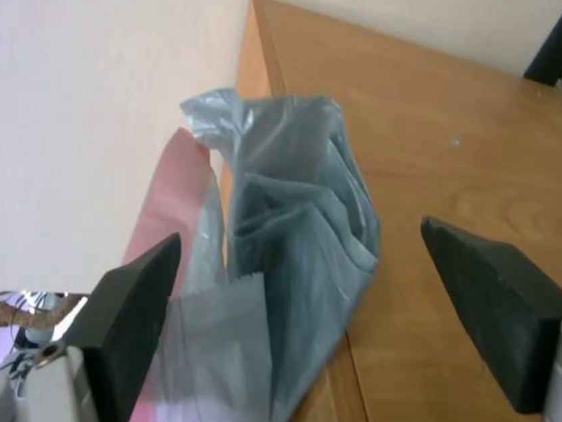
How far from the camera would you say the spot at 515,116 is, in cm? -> 36.8
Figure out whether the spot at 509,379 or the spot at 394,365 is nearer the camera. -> spot at 509,379
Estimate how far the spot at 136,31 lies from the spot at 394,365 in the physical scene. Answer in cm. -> 36.1
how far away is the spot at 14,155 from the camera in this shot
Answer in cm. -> 40.1
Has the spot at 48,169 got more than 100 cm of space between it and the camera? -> no
